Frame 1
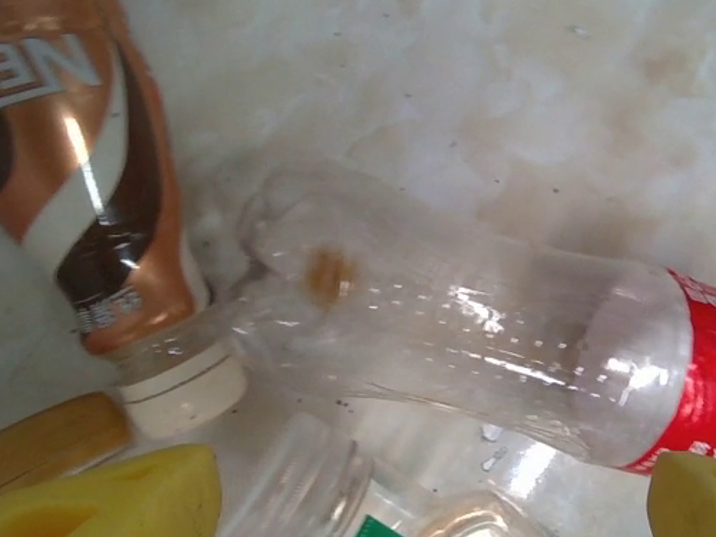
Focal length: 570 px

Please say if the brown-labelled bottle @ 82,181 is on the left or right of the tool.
left
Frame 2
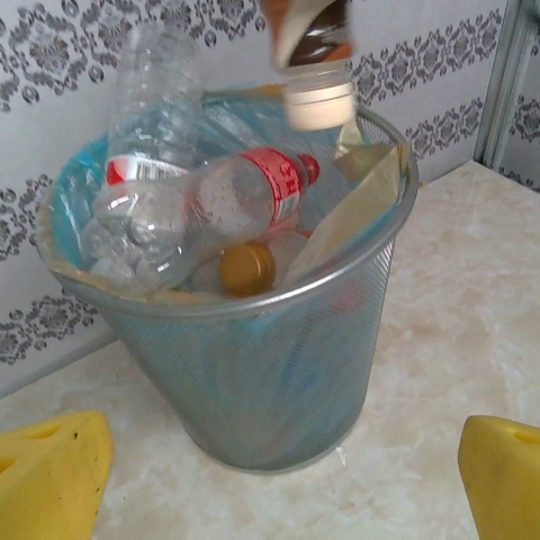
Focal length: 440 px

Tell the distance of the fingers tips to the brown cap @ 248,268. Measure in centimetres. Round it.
23 centimetres
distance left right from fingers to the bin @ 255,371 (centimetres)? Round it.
2 centimetres to the left
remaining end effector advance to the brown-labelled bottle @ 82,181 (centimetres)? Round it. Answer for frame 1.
6 centimetres
